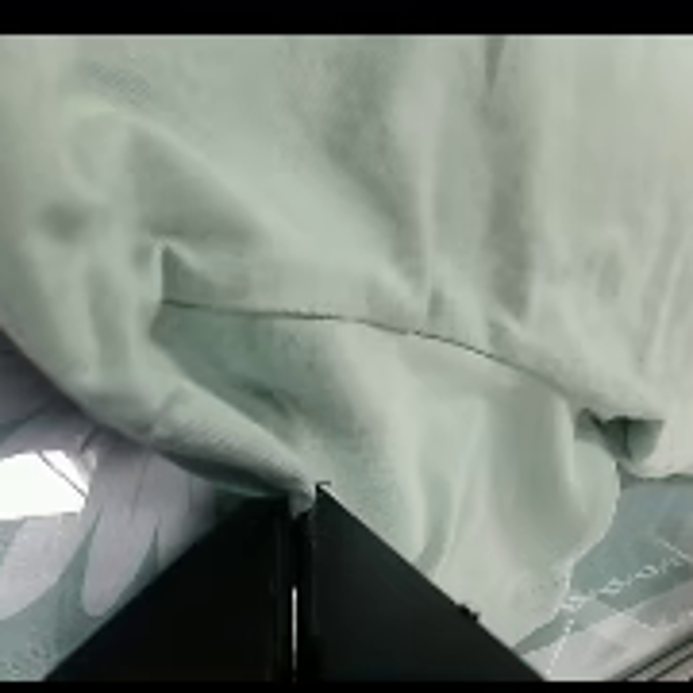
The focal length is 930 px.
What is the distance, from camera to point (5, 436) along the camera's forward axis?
14.4 cm

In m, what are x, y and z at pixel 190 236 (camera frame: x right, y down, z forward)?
(-0.026, -0.018, 0.154)

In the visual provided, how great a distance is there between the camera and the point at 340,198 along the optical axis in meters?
0.18

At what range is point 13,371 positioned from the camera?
0.14m

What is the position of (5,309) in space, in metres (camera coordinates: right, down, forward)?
(-0.049, -0.005, 0.131)

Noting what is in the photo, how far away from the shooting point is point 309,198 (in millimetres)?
175

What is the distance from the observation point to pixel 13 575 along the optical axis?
154 millimetres

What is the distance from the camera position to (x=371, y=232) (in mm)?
188

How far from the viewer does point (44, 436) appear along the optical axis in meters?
0.15

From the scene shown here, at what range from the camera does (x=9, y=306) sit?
0.429 feet

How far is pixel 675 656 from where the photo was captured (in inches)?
19.65
